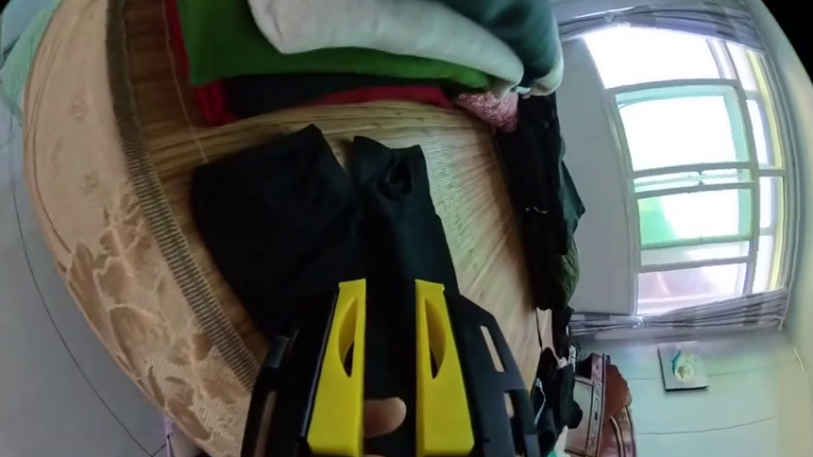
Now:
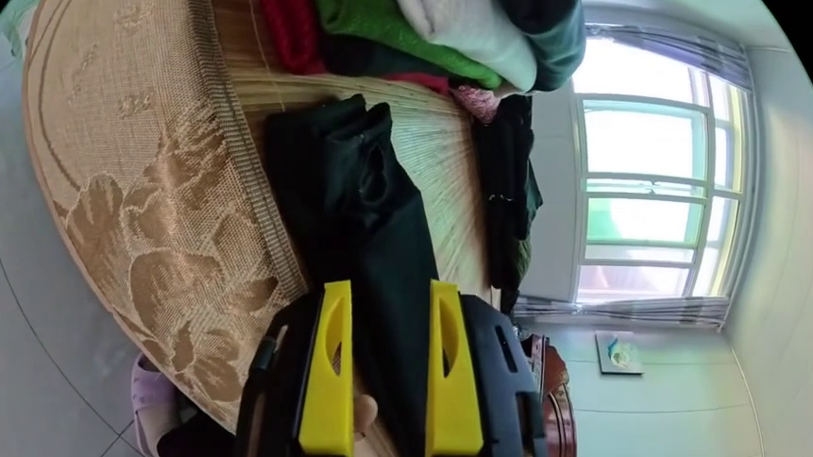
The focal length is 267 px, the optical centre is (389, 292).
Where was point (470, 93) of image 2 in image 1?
[474, 101]
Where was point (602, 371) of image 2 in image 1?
[667, 388]
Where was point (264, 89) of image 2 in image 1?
[187, 148]
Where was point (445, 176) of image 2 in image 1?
[458, 194]
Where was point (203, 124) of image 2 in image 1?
[131, 196]
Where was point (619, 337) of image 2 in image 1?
[683, 348]
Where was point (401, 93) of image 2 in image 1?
[383, 113]
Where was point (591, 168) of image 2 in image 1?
[636, 167]
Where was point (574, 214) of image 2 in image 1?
[625, 219]
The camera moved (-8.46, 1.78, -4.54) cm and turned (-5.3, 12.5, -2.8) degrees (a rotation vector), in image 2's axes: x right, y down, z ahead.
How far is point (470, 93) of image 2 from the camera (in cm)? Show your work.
In image 1: (474, 101)
Lens distortion: too large to triangulate
Estimated depth ≈ 45.2 cm
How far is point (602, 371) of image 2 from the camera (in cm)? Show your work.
In image 1: (667, 388)
Lens distortion: too large to triangulate
Estimated depth ≈ 210.2 cm
